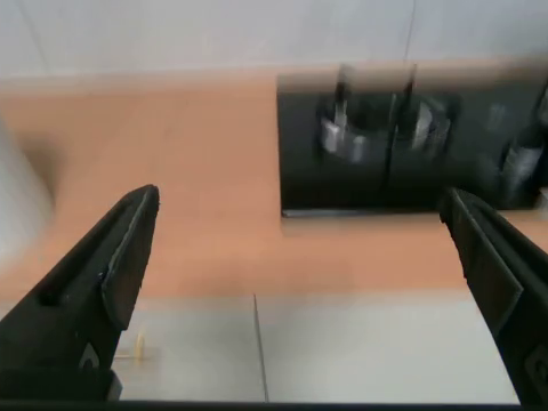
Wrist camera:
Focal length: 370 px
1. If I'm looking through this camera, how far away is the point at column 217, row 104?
694mm.
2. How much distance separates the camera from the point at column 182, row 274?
409mm.
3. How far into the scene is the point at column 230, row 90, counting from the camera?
733mm.
